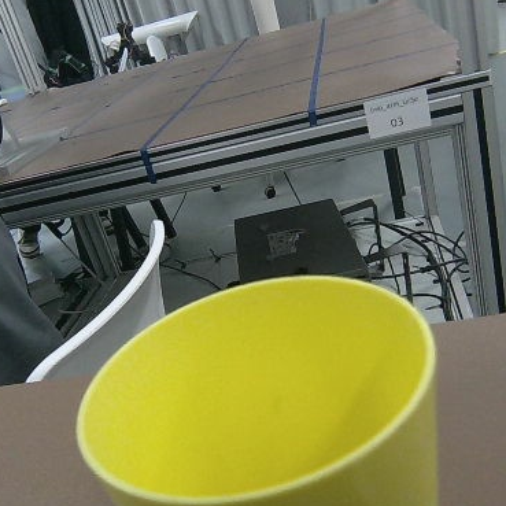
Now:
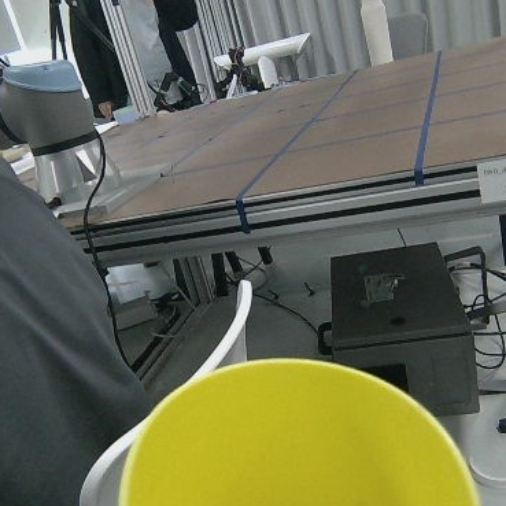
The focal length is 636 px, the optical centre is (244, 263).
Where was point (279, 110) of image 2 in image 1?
[173, 76]
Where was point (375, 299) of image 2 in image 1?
[278, 253]
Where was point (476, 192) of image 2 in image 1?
[364, 129]
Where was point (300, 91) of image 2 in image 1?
[192, 59]
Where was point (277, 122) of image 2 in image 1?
[173, 86]
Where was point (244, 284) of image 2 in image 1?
[155, 223]
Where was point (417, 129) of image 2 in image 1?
[307, 80]
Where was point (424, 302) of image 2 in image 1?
[324, 253]
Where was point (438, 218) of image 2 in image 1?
[331, 155]
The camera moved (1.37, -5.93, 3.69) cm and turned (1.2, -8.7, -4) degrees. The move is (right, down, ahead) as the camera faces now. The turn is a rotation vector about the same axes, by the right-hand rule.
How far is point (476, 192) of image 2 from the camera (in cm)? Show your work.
In image 1: (364, 129)
Lens distortion: small
Corrected for the turn = (364, 129) rotated by (-1.2, 8.7, 4) degrees = (476, 150)
Disparity in y = 150 − 192 = -42 px
Pixels from centre = 150 − 263 = -113 px
Depth = (focal length × move down − pixels from centre × move ahead) / disparity = (636 × (-5.93) − (-113) × 3.69) / (-42) = (-3771.48 − (-416.97)) / (-42) = -3354.51 / (-42) = 79.9 cm
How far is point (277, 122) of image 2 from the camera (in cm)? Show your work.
In image 1: (173, 86)
Lens distortion: small
Corrected for the turn = (173, 86) rotated by (-1.2, 8.7, 4) degrees = (282, 100)
Disparity in y = 100 − 122 = -22 px
Pixels from centre = 100 − 263 = -163 px
Depth = (focal length × move down − pixels from centre × move ahead) / disparity = (636 × (-5.93) − (-163) × 3.69) / (-22) = (-3771.48 − (-601.47)) / (-22) = -3170.01 / (-22) = 144.1 cm
